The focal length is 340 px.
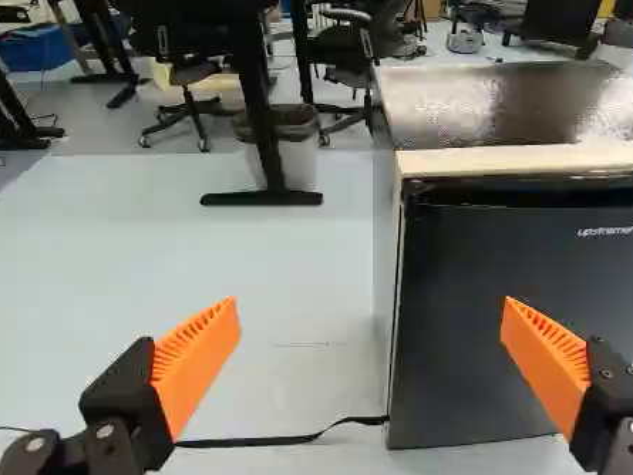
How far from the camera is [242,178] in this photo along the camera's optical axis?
1.809 m

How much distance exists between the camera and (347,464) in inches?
32.42

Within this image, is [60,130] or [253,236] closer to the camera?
[253,236]

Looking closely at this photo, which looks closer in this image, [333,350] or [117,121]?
[333,350]

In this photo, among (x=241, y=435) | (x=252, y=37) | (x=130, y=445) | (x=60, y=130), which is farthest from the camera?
(x=60, y=130)

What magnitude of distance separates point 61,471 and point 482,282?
1.370 feet

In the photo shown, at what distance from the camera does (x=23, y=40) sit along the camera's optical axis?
3.346m

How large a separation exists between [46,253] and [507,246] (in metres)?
1.731

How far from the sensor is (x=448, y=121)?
1.432ft

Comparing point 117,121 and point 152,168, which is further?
point 117,121

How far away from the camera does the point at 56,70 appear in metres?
3.582

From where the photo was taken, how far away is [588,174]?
32.5 cm

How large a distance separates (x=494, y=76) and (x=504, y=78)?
2.0 centimetres

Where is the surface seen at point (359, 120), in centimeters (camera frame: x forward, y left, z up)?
(208.6, -27.0, 73.2)

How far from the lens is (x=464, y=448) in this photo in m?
0.807

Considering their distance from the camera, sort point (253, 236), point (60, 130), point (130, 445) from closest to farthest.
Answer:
point (130, 445), point (253, 236), point (60, 130)

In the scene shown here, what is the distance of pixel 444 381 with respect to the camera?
600 mm

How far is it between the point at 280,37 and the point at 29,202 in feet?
10.107

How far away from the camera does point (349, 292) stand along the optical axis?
1195 mm

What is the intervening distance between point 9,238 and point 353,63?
1.691 m

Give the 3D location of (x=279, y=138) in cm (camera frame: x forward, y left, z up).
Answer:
(142.9, 14.5, 40.6)

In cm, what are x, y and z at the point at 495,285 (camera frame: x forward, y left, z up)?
(41.6, -23.5, -6.3)

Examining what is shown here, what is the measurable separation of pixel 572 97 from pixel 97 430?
637 mm
